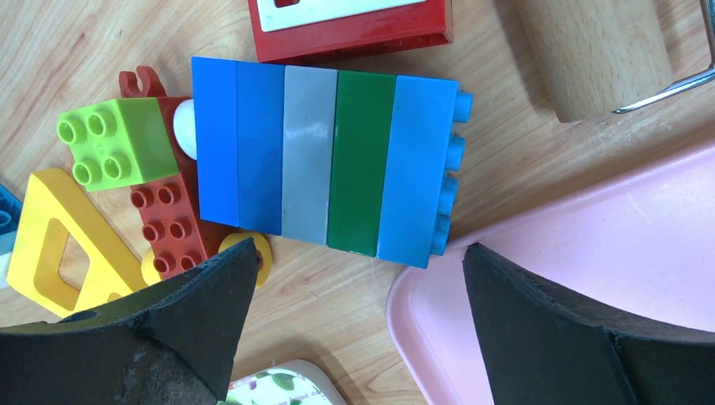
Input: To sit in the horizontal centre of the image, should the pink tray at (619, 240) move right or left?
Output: left
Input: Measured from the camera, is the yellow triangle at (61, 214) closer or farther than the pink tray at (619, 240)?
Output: farther
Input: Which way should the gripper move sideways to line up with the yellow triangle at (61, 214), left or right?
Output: left
